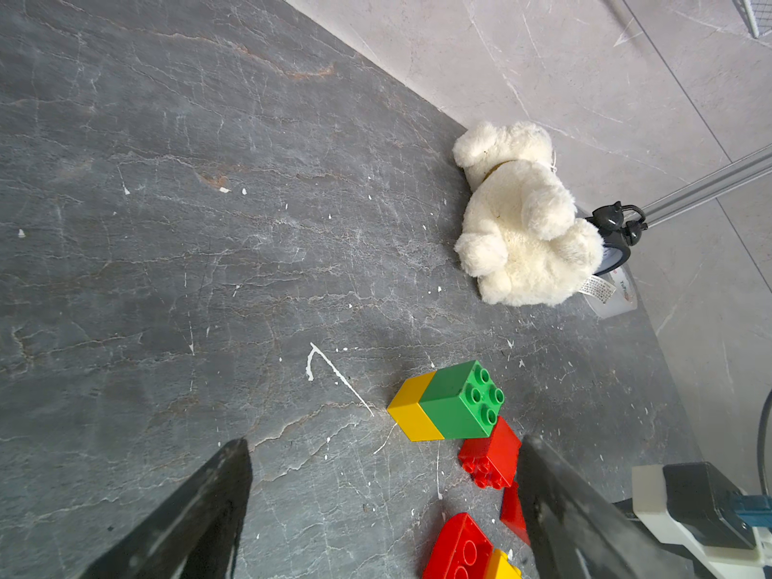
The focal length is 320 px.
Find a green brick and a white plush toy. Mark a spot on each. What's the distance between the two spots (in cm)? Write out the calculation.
Green brick: pixel (463, 399), depth: about 19.8 cm
White plush toy: pixel (530, 252), depth: about 35.1 cm
Difference in the image plane: about 14.6 cm
Depth difference = 35.1 - 19.8 = 15.3 cm
Straight-line distance = sqrt(difference in the image plane^2 + depth difference^2) = sqrt(14.6^2 + 15.3^2) = 21.1 cm
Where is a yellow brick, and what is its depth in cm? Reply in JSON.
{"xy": [405, 411], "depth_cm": 24.0}
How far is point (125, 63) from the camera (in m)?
0.240
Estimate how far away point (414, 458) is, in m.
0.251
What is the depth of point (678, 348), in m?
0.698
